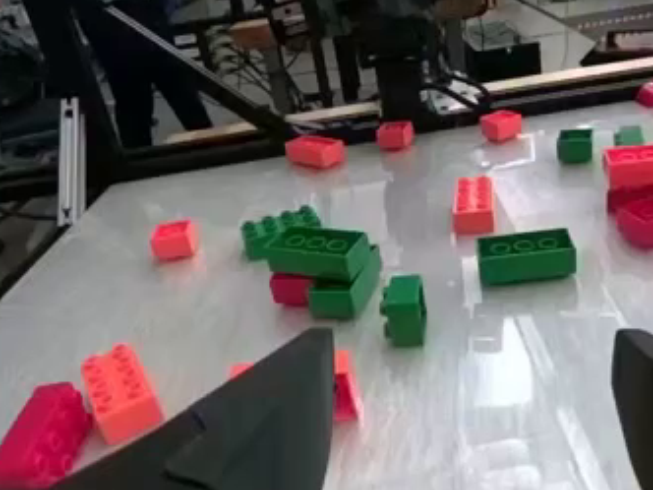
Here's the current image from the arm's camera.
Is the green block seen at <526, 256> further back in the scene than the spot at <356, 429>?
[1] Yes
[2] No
1
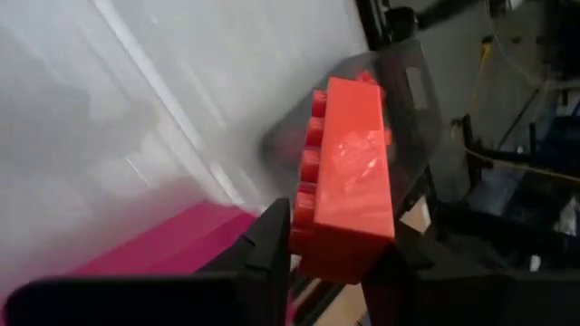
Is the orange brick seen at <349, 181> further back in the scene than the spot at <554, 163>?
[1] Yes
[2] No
2
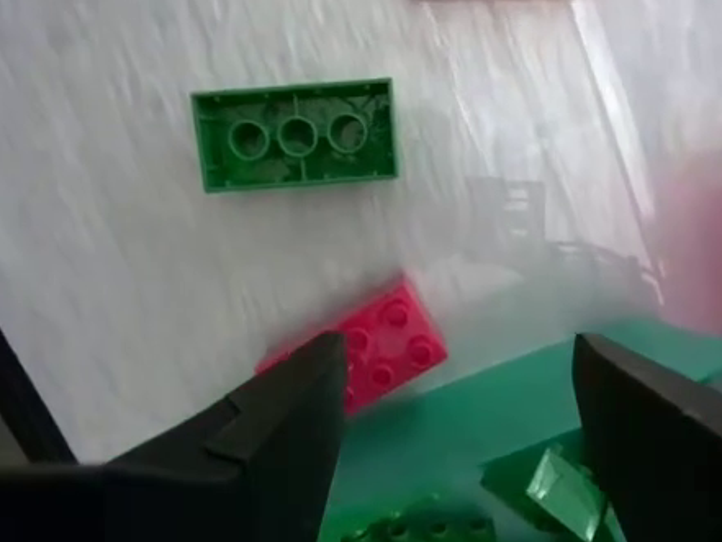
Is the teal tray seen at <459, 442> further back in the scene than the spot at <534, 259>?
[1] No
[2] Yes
1
